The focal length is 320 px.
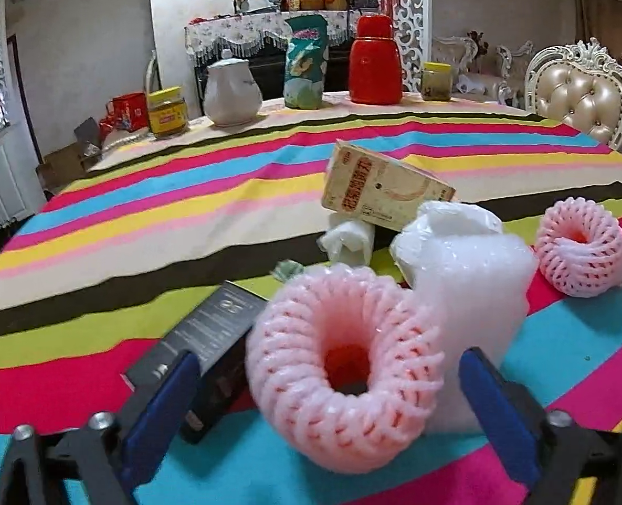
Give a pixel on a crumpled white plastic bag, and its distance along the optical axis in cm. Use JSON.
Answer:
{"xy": [348, 241], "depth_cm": 23.2}

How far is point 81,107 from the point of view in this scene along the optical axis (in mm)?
2676

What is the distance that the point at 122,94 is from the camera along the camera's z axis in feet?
9.019

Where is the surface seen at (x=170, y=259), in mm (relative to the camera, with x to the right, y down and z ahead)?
(-128, 6, 275)

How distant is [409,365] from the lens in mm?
105

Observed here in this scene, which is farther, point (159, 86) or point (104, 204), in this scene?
point (159, 86)

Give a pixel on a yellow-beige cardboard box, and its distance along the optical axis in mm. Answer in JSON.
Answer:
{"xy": [385, 186], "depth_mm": 235}

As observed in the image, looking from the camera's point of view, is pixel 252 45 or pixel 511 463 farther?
pixel 252 45

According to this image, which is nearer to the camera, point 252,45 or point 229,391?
point 229,391

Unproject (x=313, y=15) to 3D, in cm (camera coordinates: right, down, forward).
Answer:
(-0.3, -52.7, 57.9)

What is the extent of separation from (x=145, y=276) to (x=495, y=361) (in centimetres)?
26.9

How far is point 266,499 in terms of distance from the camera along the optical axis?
11.8 cm

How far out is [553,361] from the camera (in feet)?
0.514

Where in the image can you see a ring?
[345, 372]

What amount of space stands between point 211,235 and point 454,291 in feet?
0.781

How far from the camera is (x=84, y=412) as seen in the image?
15.1 cm

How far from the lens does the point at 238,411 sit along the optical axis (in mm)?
158

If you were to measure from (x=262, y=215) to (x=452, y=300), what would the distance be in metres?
0.234

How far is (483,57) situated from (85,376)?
426.5cm

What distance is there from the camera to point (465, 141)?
1.610 feet

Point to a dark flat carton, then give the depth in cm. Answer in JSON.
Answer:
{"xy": [211, 338], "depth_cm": 15.3}
